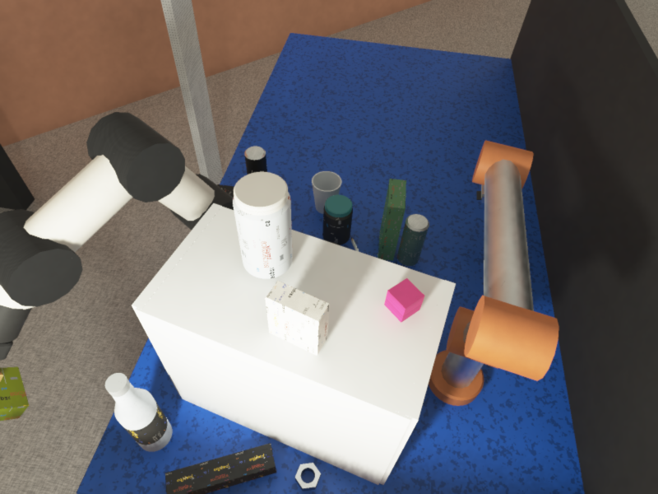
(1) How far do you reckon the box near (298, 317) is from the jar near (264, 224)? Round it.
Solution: about 5 in
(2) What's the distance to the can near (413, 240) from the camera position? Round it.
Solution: about 41 in
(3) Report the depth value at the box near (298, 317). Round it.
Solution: about 22 in
